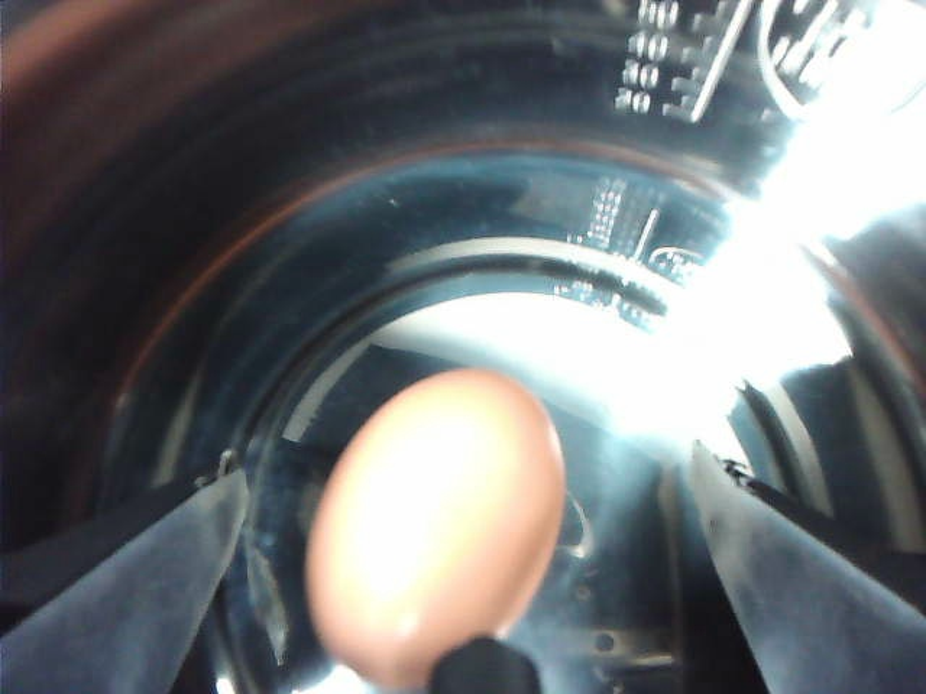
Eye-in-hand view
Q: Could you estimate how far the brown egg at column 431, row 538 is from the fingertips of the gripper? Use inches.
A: 1.3
